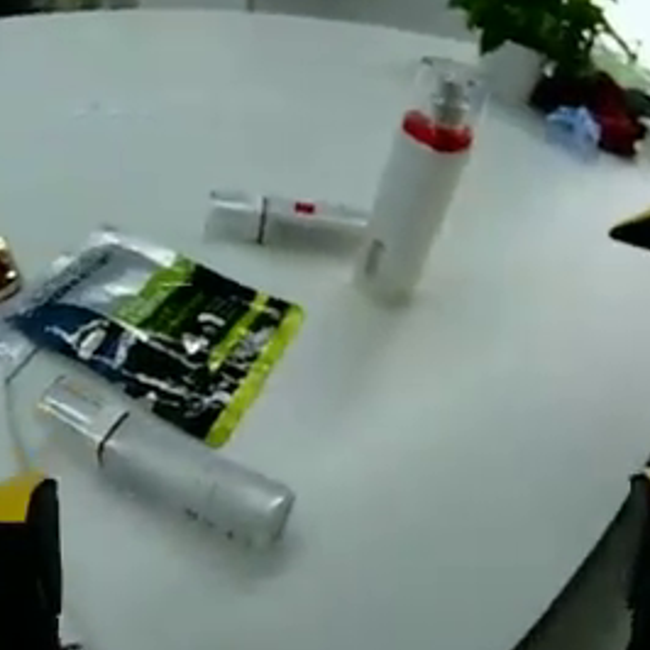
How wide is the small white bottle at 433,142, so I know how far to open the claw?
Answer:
4.4 cm
